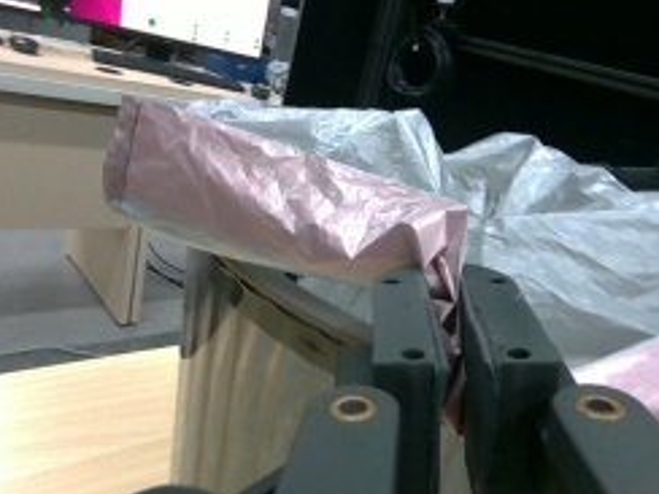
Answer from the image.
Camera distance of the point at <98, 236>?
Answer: 193.2 centimeters
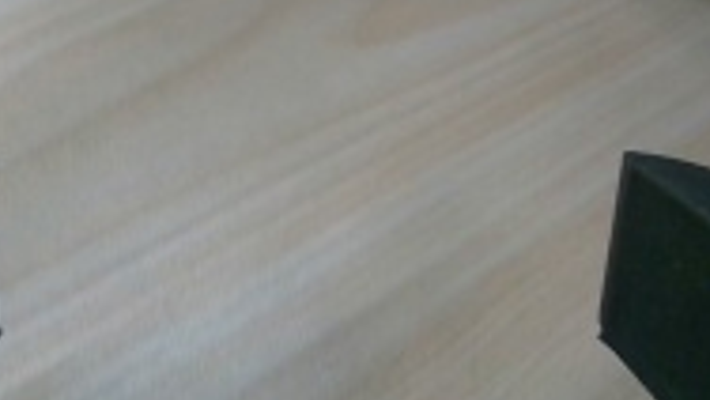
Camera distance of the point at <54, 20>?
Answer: 15.6 centimeters
